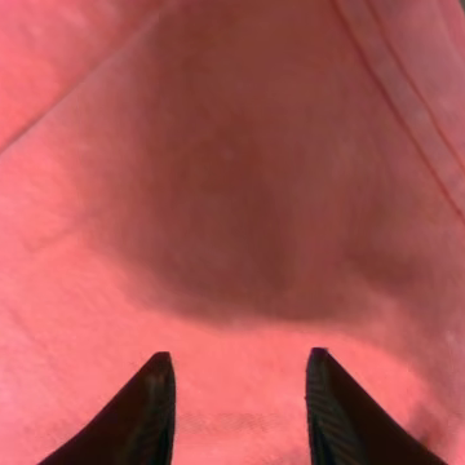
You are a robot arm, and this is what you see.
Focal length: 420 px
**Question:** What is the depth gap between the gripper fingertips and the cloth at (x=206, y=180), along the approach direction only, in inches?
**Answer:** 1.4 in

